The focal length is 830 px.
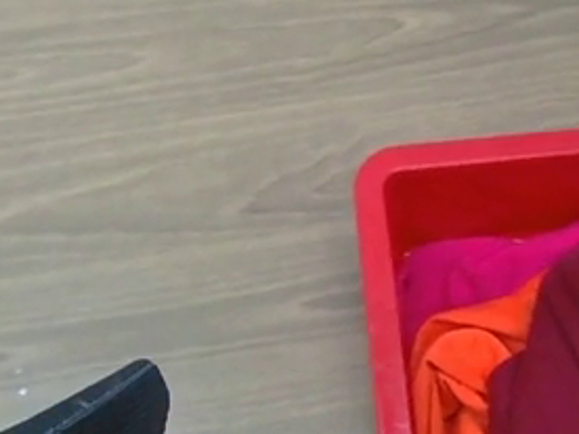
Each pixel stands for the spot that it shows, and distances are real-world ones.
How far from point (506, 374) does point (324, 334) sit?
0.357 feet

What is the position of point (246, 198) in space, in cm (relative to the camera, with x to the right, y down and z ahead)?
(-2.1, -1.0, 44.9)

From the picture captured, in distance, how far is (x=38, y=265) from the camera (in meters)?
0.45

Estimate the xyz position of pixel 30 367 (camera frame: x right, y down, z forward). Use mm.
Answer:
(-124, 74, 423)

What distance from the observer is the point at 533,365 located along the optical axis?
1.045 feet

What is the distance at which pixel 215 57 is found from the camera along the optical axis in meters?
0.49

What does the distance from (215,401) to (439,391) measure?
0.389ft

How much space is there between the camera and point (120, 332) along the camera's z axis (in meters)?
0.42

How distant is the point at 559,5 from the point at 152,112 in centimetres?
24.4

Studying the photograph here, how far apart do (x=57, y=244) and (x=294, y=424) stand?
15.8 cm

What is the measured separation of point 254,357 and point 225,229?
2.83 inches

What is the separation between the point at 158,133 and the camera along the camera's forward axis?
18.66 inches

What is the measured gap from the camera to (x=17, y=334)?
0.43 meters

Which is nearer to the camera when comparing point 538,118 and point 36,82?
point 538,118

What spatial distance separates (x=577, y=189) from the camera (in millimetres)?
367

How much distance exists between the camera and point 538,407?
0.31 metres

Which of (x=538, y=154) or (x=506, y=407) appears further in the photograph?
(x=538, y=154)

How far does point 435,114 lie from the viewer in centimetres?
45.7

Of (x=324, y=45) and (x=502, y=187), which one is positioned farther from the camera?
(x=324, y=45)

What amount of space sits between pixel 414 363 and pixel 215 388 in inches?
4.37

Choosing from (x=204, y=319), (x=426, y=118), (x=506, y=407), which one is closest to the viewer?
(x=506, y=407)

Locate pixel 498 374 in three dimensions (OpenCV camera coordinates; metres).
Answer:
(0.086, 0.065, 0.330)

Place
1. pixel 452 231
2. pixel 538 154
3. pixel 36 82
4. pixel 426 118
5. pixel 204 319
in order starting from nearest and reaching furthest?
1. pixel 538 154
2. pixel 452 231
3. pixel 204 319
4. pixel 426 118
5. pixel 36 82
